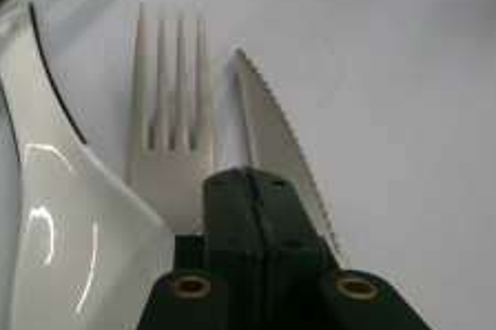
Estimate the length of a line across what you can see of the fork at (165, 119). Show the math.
Physical size ≈ 2.4 cm
Edges: (131, 119), (211, 119)
Apparent size = 211 - 131 = 80 px
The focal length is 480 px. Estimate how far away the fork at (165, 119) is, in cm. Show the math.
Depth = focal length * physical size / apparent size = 480 * 2.4 / 80 = 14.4 cm
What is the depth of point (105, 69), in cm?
15.5
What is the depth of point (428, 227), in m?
0.13
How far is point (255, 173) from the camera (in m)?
0.10
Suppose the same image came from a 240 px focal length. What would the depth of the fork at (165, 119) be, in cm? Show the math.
Depth = focal length * physical size / apparent size = 240 * 2.4 / 80 = 7.2 cm
